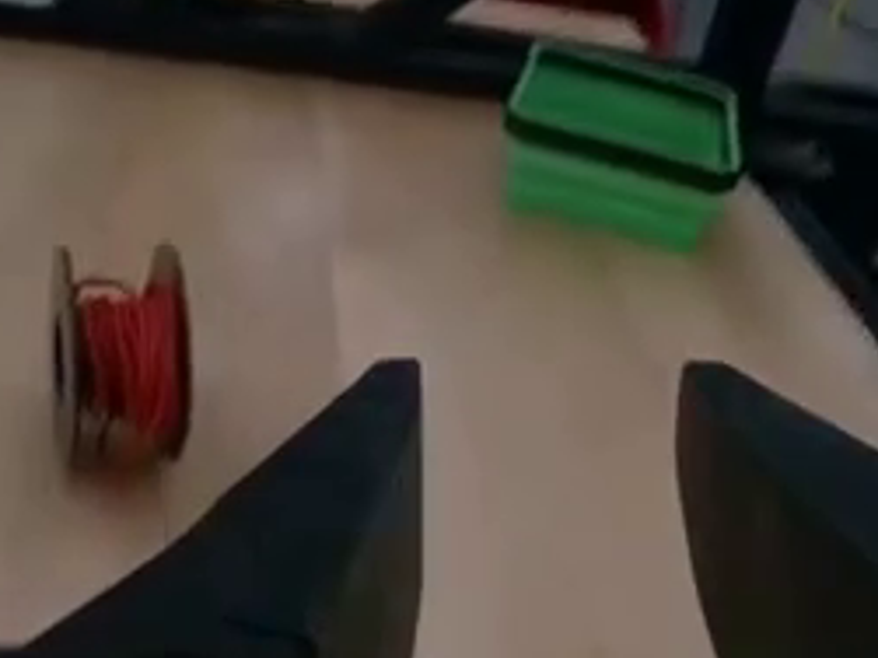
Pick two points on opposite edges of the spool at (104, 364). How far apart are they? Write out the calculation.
Physical size ~ 4.0 cm
Edges: (54, 366), (190, 361)
Size in pixels = sqrt((190 - 54)**2 + (366 - 361)**2) = 136 px
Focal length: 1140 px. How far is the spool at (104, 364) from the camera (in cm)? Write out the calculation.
Distance = focal length * physical size / size in pixels = 1140 * 4.0 / 136 = 33.5 cm
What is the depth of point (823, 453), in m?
0.083
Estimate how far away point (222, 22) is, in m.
0.628
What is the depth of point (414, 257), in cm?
49.6
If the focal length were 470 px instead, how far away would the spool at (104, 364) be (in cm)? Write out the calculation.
Distance = focal length * physical size / size in pixels = 470 * 4.0 / 136 = 13.8 cm
